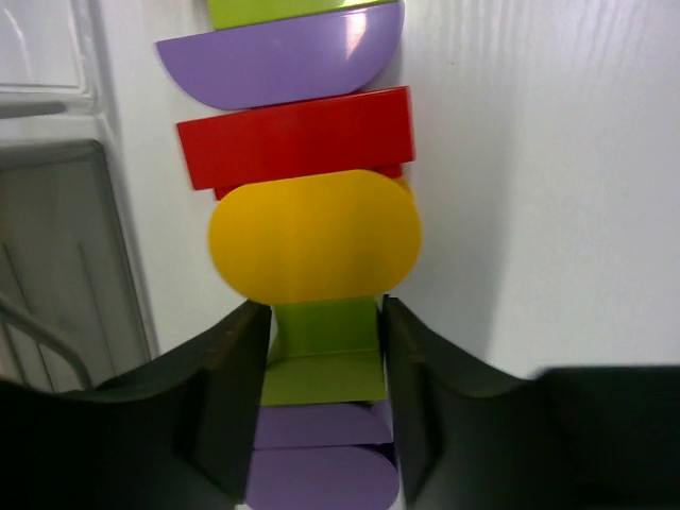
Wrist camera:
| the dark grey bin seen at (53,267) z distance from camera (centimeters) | 16.7 |
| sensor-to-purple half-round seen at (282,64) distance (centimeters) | 10.2 |
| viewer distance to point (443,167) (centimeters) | 13.8 |
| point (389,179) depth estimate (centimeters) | 11.5 |
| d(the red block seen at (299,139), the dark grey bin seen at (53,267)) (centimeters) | 12.5 |
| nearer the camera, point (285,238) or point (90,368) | point (285,238) |
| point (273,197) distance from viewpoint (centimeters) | 11.6 |
